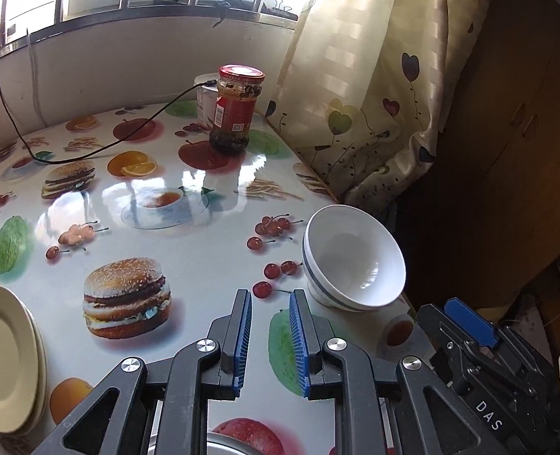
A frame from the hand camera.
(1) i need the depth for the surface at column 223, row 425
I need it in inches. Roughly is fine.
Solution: 6 in from the camera.
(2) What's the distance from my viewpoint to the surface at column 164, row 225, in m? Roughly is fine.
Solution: Looks like 0.26 m.
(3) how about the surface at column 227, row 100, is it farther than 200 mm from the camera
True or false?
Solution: true
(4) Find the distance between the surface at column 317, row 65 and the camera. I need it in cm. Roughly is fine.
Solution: Somewhere near 41 cm.
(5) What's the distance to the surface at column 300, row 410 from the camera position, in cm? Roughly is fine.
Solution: Around 18 cm.
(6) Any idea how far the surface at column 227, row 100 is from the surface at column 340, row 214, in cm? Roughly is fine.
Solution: That's roughly 22 cm.
